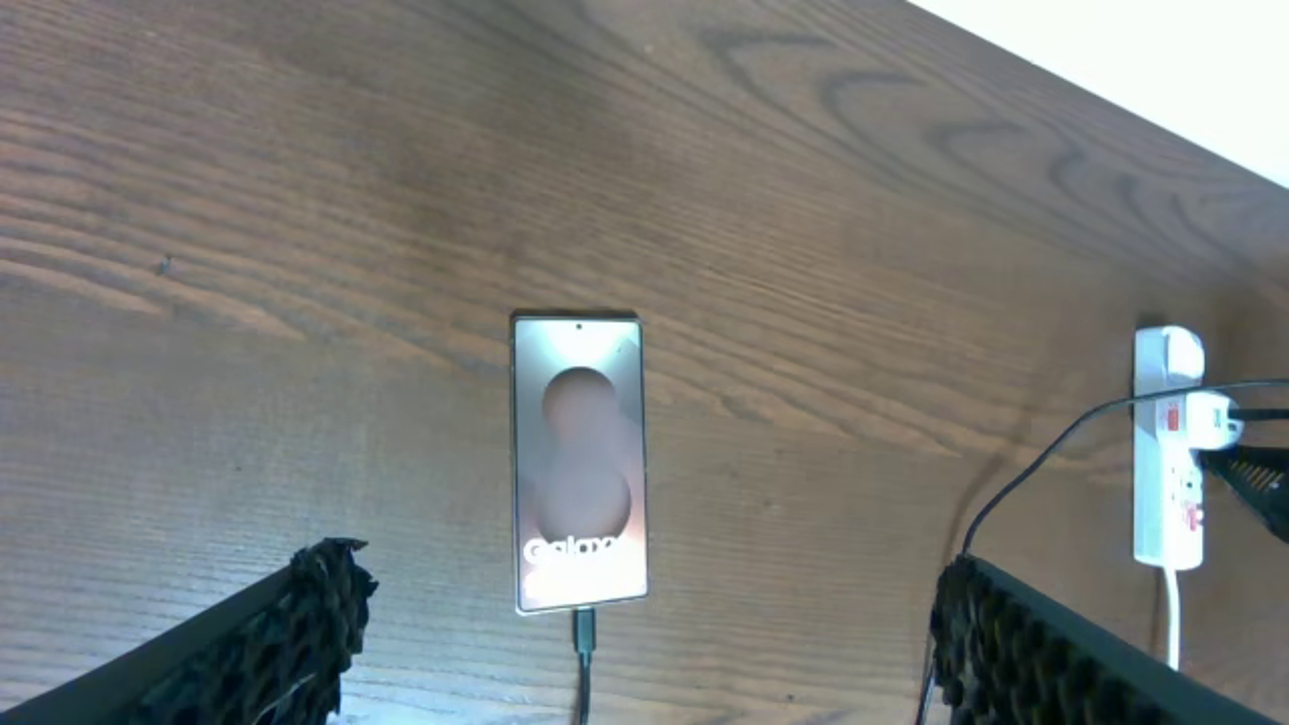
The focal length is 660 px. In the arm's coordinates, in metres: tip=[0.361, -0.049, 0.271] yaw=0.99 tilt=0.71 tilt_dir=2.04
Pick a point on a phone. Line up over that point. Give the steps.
Phone: pixel (575, 349)
Where the gripper would land: (440, 490)
Gap right in the image ≈ 0.068 m
Gap up in the image ≈ 0.080 m
Image right, in the arm's axes = (cos(yaw), sin(yaw)) = (cos(0.99), sin(0.99)) = (0.549, 0.836)
Image up, in the arm's axes = (-sin(yaw), cos(yaw)) = (-0.836, 0.549)
Move = gap right × image right + gap up × image up = 0.068 × (0.549, 0.836) + 0.080 × (-0.836, 0.549) = (-0.030, 0.101) m
New position = tip + move = (0.361, -0.049) + (-0.030, 0.101) = (0.331, 0.052) m
Length of the move = √((-0.030)² + 0.101²) = 0.105 m
Already lined up (within 0.02 m)? 0.105 ≥ 0.02, so no
